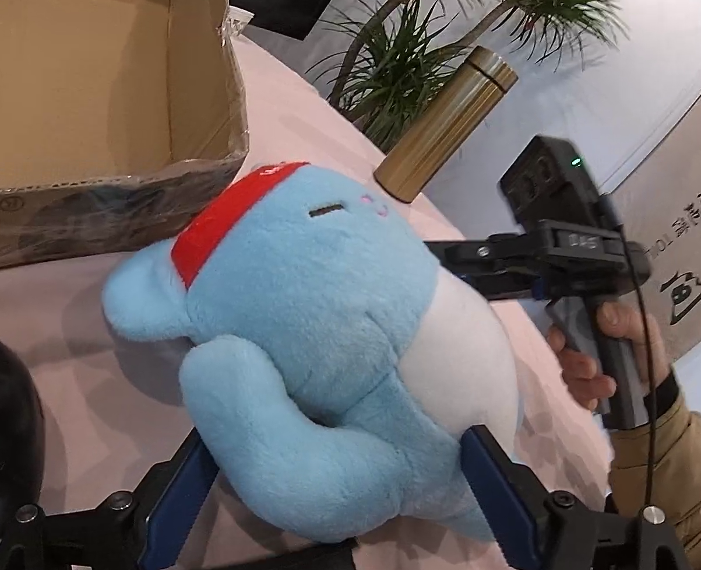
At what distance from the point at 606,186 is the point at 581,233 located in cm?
152.6

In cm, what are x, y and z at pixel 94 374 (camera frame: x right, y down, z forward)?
(-11.7, 3.8, 12.7)

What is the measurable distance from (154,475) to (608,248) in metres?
0.243

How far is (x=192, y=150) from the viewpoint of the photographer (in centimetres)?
18.9

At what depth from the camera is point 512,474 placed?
8.2 cm

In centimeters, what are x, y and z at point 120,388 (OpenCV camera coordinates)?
(-10.5, 4.5, 13.2)

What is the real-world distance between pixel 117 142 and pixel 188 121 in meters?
0.053

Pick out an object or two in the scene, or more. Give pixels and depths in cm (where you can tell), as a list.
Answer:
- green plant [405, 63]: 106.9 cm
- gold bottle [445, 124]: 39.4 cm
- cardboard box [49, 84]
- red band [235, 219]
- blue plush toy [316, 346]: 10.6 cm

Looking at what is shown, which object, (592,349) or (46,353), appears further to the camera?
(592,349)

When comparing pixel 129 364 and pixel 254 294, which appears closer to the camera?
pixel 254 294

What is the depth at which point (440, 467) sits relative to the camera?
111 millimetres

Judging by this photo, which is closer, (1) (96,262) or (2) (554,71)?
(1) (96,262)

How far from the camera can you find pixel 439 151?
0.413 metres

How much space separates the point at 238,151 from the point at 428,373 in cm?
12.2

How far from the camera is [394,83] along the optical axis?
1.109 meters

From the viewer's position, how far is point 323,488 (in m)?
0.093

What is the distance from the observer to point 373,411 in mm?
111

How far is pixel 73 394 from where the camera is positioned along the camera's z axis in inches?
4.55
